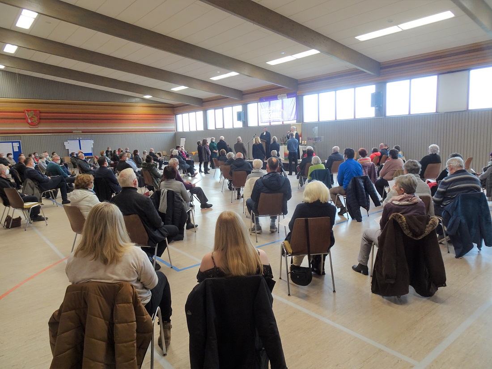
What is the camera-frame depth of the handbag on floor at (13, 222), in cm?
595.3
